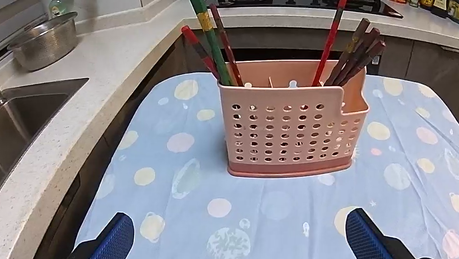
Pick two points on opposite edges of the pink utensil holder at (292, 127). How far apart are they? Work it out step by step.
Actual size ≈ 15.7 cm
Edge pixels: (293, 60), (296, 176)
Apparent size = √((296 - 293)² + (176 - 60)²) = 116 px
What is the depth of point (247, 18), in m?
0.75
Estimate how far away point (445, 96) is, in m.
0.82
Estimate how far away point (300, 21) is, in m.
0.74
